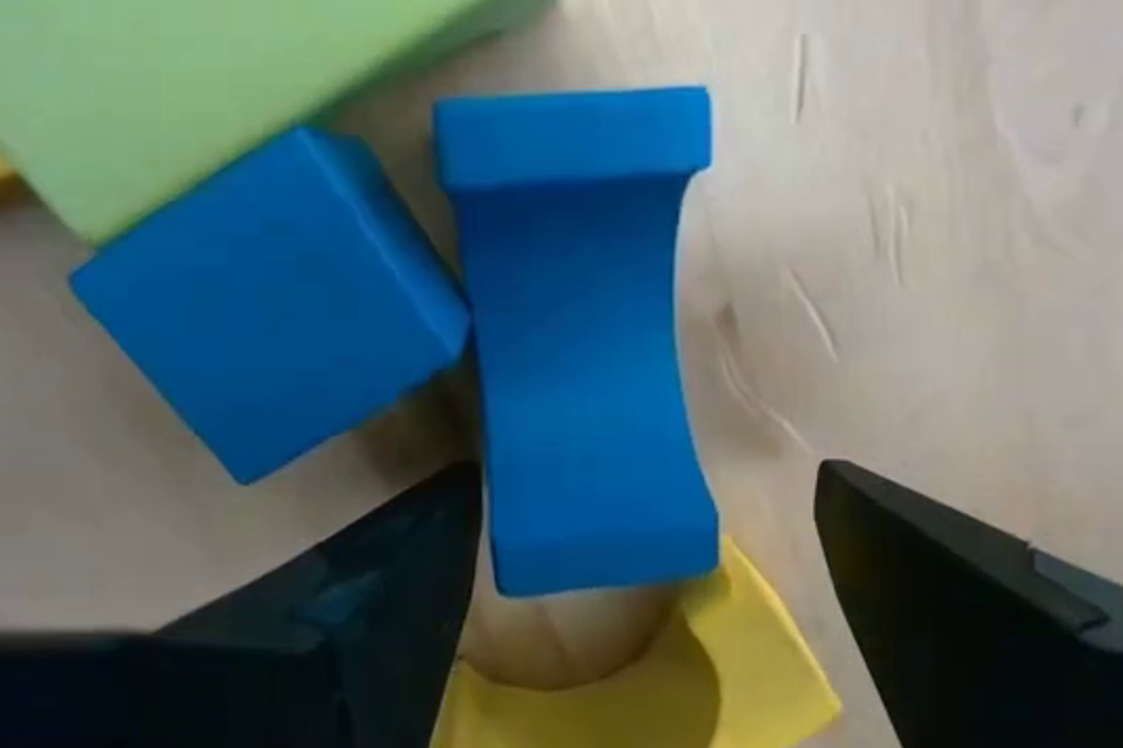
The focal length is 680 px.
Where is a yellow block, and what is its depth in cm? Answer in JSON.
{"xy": [725, 692], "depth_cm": 9.9}
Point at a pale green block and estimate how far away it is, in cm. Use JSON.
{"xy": [124, 93], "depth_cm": 6.4}
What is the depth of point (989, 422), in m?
0.12
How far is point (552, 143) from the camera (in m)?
0.07
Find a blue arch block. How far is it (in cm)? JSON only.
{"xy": [566, 166], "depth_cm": 7.2}
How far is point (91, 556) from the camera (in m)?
0.11
